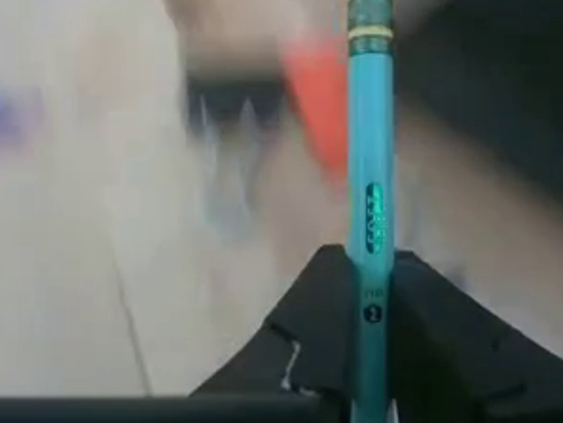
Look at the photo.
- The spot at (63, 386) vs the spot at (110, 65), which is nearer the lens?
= spot at (63, 386)
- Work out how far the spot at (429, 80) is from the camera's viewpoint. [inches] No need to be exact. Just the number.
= 8
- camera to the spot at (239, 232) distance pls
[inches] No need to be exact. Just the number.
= 7
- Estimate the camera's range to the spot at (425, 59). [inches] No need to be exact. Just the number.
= 8
